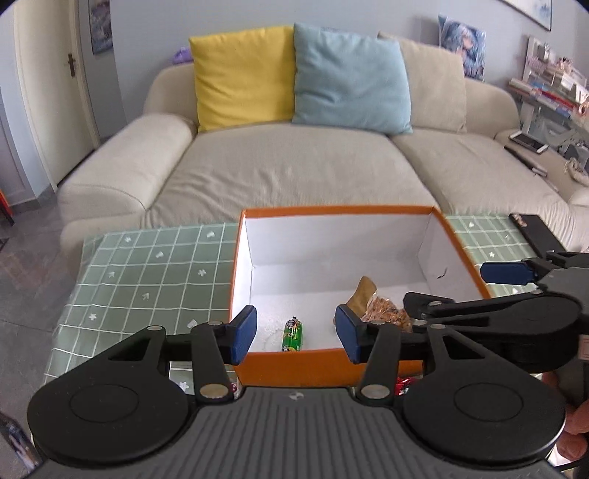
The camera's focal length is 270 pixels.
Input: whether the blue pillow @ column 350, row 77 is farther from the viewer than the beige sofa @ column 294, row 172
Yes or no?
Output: Yes
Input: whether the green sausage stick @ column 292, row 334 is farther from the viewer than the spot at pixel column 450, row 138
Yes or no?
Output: No
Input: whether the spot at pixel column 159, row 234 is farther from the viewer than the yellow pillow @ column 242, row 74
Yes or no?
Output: No
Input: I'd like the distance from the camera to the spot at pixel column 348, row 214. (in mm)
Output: 386 mm
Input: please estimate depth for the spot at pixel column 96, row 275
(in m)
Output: 0.424 m
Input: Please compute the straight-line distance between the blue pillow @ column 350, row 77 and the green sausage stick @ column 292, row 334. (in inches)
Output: 34.5 in
